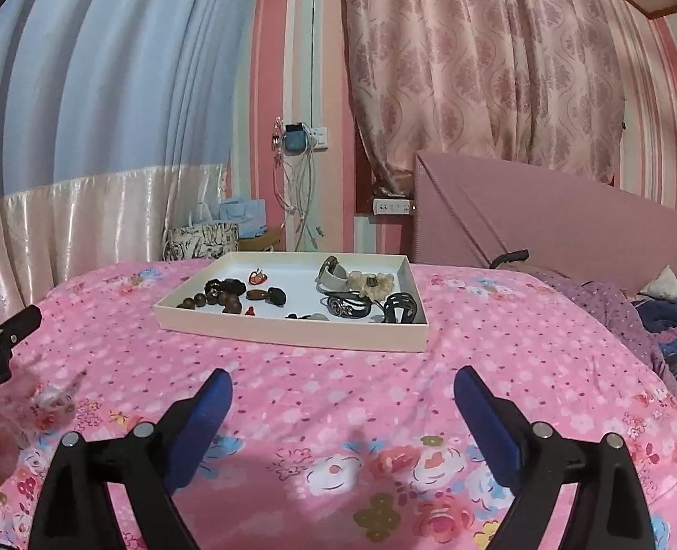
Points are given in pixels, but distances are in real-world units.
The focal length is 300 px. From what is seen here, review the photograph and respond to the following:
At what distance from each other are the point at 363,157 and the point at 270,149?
1.255ft

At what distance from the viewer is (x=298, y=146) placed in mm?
1087

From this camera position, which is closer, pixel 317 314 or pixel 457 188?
pixel 317 314

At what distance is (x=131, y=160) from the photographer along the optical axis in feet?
1.96

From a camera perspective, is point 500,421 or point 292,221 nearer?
point 500,421

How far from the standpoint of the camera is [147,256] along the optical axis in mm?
687

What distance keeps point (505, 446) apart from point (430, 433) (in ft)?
0.47

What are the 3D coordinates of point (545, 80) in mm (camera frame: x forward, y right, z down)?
(824, 885, -851)

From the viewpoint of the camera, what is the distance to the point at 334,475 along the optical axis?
6.08 inches

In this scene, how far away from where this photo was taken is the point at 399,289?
1.469 feet

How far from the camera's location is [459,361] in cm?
26.7

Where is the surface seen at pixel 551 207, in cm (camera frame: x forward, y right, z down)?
(97.6, 88.4, -29.2)

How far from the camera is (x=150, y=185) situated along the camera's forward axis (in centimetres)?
64.7

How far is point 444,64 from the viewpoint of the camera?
912 millimetres

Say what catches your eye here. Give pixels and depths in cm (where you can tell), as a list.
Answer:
- red cord bracelet (258, 275)
- watch (333, 273): 45.4 cm
- cream scrunchie (372, 280): 42.5 cm
- pink headboard (556, 230): 98.1 cm
- shallow white tray (288, 333): 30.7 cm

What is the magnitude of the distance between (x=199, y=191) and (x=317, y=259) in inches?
33.86

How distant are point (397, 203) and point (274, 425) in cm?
102.5

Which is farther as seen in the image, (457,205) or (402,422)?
(457,205)
